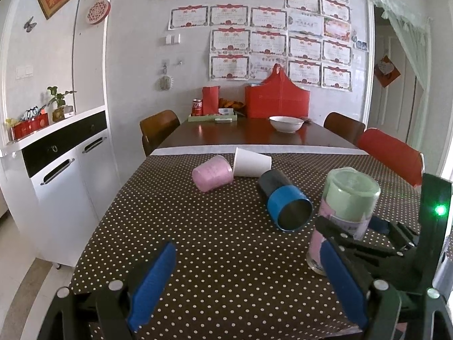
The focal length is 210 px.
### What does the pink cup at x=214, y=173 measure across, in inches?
Roughly 3.4 inches.

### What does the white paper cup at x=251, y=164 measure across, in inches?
Roughly 2.4 inches.

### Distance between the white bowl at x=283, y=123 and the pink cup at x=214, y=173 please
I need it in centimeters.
Roughly 61.3 centimeters.

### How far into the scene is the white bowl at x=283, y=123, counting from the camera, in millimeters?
Roughly 925 millimeters.

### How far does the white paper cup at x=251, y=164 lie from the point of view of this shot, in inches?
Roughly 19.0 inches.

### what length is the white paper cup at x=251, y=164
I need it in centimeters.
Roughly 9.0 centimeters.

